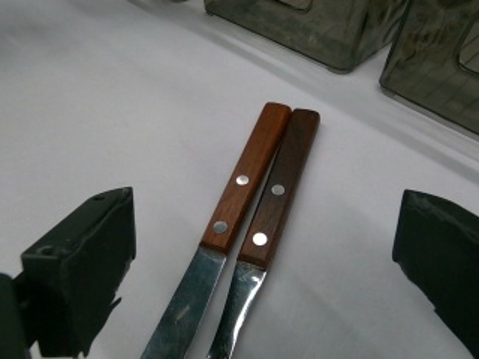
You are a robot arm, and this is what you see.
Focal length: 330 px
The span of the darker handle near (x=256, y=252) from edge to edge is 1.3 cm.
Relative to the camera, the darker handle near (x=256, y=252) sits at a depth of 12.9 cm.
